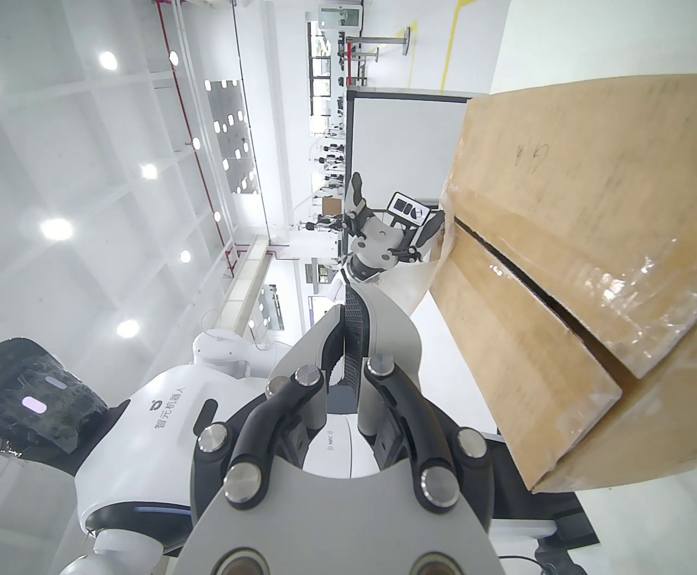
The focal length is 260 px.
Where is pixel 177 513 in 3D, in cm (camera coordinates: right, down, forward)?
(-23.6, 30.6, 34.4)

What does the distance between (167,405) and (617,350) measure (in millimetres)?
526

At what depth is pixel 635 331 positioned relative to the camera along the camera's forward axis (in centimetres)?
12.2

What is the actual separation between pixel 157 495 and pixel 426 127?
1.04m

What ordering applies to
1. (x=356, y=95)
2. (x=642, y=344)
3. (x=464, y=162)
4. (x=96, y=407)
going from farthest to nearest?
(x=356, y=95), (x=96, y=407), (x=464, y=162), (x=642, y=344)

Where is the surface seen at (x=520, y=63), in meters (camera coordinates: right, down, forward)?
(0.301, -0.399, 0.438)

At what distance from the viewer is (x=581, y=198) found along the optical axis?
0.513 ft

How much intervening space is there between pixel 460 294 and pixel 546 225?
0.13 m

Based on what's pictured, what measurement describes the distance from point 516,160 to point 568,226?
8.3 centimetres

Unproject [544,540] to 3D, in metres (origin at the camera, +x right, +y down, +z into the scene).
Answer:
(0.459, 0.593, 0.586)

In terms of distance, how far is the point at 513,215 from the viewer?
0.709ft

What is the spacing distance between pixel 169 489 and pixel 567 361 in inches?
18.88

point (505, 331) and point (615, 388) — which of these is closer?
point (615, 388)

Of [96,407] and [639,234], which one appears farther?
[96,407]

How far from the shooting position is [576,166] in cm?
16.0

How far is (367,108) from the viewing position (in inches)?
30.21

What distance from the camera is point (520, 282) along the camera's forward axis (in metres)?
0.21

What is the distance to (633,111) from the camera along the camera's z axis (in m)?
0.12

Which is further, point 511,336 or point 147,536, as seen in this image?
point 147,536

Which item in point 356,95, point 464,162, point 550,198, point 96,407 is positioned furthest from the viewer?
point 356,95

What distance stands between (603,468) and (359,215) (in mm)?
328

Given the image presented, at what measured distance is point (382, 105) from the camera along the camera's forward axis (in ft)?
2.51

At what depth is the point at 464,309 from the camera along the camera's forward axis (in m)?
0.30
